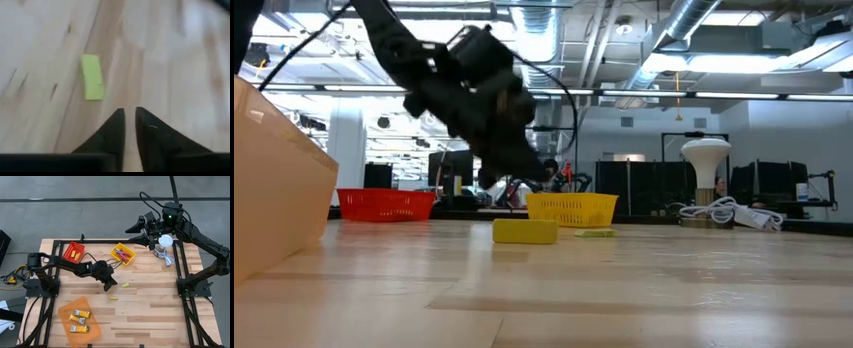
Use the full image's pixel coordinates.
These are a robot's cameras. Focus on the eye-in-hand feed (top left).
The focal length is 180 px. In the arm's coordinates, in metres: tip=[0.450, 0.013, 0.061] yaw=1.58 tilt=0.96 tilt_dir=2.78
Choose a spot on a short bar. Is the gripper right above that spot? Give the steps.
Short bar: at (92, 77)
Where the gripper would land: (88, 139)
Gap right in the picture ≈ -0.002 m
Gap up in the picture ≈ 0.061 m
Picture right, in the arm's axes = (cos(yaw), sin(yaw)) = (cos(1.58), sin(1.58)) = (-0.009, 1.000)
Picture up, in the arm's axes = (-sin(yaw), cos(yaw)) = (-1.000, -0.009)
Move = gap right * picture right + gap up * picture up = -0.002 * (-0.009, 1.000) + 0.061 * (-1.000, -0.009) = (-0.061, -0.003) m
Goal = tip + move = (0.450, 0.013) + (-0.061, -0.003) = (0.389, 0.010) m
Length of the move = sqrt((-0.061)^2 + (-0.003)^2) = 0.061 m
Lined up (within 0.02 m)? 0.061 >= 0.02, so no
